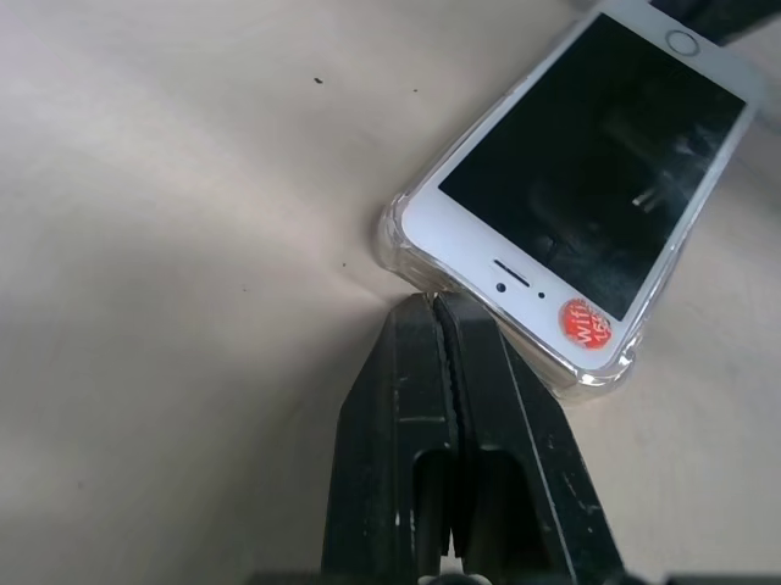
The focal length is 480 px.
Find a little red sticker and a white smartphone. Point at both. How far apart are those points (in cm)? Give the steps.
Little red sticker: at (583, 326), depth ≈ 10.4 cm
White smartphone: at (559, 207), depth ≈ 11.5 cm
Difference in the image plane ≈ 2.8 cm
Depth difference = 11.5 − 10.4 = 1.1 cm
Straight-line distance = √(difference in the image plane² + depth difference²) = √(2.8² + 1.1²) = 3.0 cm
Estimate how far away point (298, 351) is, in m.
0.094
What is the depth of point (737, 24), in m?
0.143
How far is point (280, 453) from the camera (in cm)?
8.5
